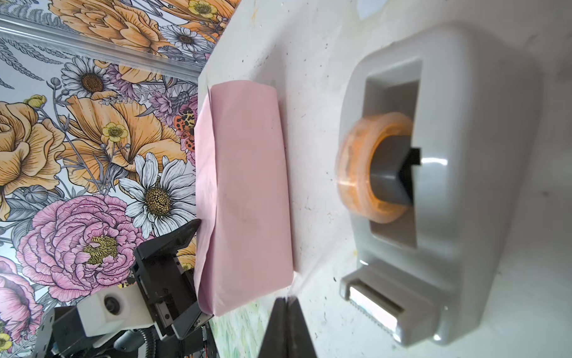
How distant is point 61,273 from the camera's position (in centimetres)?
66.5

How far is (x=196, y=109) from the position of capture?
829 mm

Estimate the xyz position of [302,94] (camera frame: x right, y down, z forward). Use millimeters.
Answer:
(16, -79, 217)

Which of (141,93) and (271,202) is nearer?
(271,202)

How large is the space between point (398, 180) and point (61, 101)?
36.81 inches

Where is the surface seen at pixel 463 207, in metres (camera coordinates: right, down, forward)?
(0.058, 0.009, 0.068)

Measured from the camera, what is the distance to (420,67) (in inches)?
2.87

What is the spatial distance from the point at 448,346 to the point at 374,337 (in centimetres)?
4.8

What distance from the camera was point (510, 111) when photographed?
0.070 meters

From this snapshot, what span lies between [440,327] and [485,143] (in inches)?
2.73

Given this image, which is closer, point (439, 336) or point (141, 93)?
point (439, 336)

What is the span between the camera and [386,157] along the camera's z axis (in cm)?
7.8

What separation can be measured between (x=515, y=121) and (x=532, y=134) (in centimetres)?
1.6

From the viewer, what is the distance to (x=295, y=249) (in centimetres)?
22.1

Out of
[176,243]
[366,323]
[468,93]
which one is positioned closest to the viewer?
[468,93]

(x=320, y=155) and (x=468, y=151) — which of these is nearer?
(x=468, y=151)

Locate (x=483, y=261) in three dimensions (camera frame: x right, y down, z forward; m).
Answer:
(0.077, 0.030, 0.080)

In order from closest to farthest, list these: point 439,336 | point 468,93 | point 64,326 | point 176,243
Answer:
point 468,93 < point 439,336 < point 64,326 < point 176,243

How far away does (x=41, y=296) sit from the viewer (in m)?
0.644

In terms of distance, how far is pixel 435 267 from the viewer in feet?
0.263

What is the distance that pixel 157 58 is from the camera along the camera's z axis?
72.8cm

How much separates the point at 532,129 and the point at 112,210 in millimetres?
949
